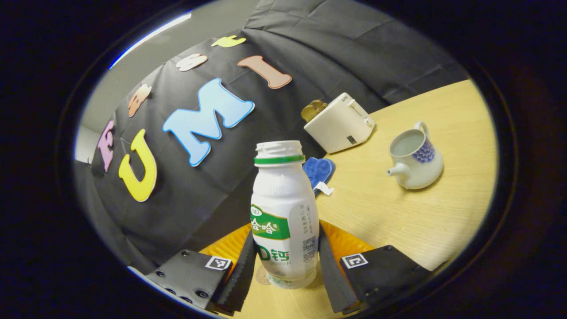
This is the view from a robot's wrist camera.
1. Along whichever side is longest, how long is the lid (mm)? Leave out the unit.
30
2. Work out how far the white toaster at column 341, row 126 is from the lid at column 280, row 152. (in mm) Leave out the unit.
369
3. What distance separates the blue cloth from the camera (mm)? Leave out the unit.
467
